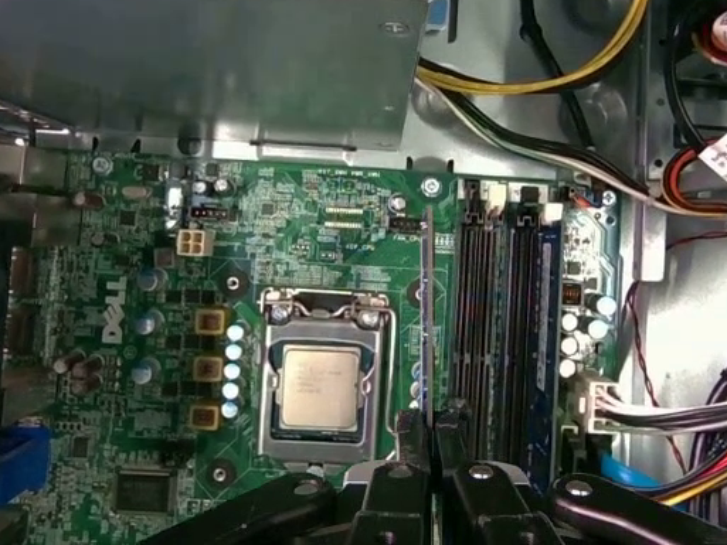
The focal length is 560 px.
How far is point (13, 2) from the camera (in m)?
0.099
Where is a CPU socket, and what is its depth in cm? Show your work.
Pixel: (326, 395)
Opposite edges: (325, 464), (329, 290)
Size in the image = sqrt((329 - 325)^2 + (464 - 290)^2) = 174 px
Real size: about 6.7 cm
Depth = focal length * real size / size in the image = 560 * 6.7 / 174 = 21.6 cm
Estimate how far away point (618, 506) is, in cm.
9.4
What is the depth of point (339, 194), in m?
0.227
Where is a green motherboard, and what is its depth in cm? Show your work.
Pixel: (234, 331)
Opposite edges: (36, 348), (612, 364)
Size in the image = sqrt((612 - 36)^2 + (364 - 348)^2) = 576 px
Real size: about 23.0 cm
Depth = focal length * real size / size in the image = 560 * 23.0 / 576 = 22.4 cm
